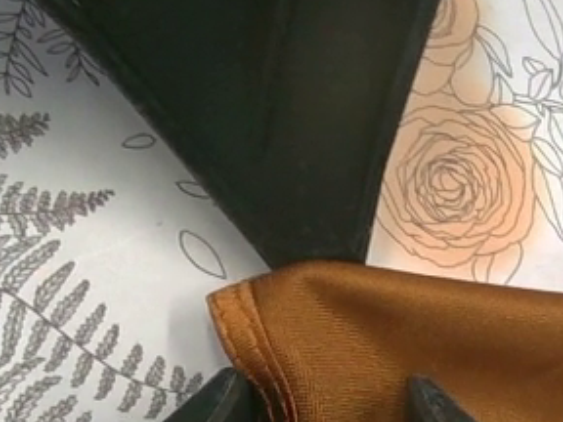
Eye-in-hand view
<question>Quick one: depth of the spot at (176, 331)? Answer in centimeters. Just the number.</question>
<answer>15.2</answer>
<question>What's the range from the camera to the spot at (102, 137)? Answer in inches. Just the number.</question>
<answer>6.3</answer>
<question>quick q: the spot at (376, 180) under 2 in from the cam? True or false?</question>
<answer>false</answer>
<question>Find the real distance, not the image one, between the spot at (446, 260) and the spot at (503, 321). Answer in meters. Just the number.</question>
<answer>0.021</answer>
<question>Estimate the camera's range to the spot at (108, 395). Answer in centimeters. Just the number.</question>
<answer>14.6</answer>
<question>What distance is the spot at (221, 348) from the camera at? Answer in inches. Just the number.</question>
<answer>6.0</answer>
